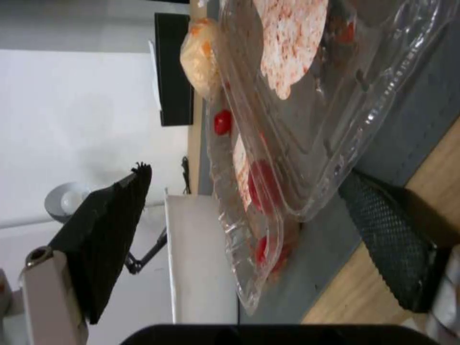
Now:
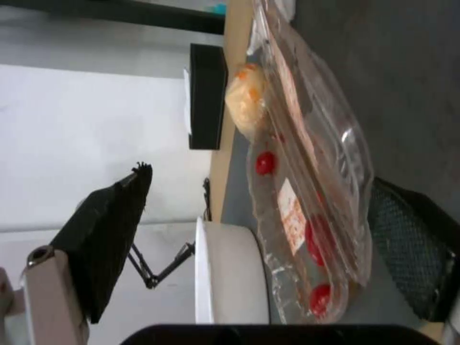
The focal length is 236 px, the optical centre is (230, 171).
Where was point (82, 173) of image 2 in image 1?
[50, 161]
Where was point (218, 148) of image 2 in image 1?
[191, 123]
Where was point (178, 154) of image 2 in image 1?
[152, 133]
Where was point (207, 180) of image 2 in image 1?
[185, 159]
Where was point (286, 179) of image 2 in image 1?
[239, 134]
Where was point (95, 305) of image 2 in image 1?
on the gripper
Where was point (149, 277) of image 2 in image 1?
[132, 262]
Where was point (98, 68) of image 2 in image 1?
[56, 45]
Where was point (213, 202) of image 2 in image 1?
[191, 180]
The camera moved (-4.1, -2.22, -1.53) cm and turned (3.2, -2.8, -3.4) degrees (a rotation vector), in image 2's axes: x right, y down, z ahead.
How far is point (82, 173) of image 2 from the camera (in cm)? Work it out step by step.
Match in image 1: (50, 161)
Lens distortion: small
Corrected for the turn = (50, 161) rotated by (-3.2, 2.8, 3.4) degrees = (68, 164)
Parallax in x = 68 - 82 = -14 px
Pixels from centre = 68 - 230 = -162 px
Depth = (focal length * move right - pixels from centre * move ahead) / parallax = (236 * (-4.1) - (-162) * (-1.53)) / (-14) = (-967.6 - 247.86) / (-14) = -1215.46 / (-14) = 86.8 cm
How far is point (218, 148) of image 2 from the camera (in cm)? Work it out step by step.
Match in image 1: (191, 123)
Lens distortion: small, but non-square pixels can throw off triangulation
Depth by eye: about 74.9 cm
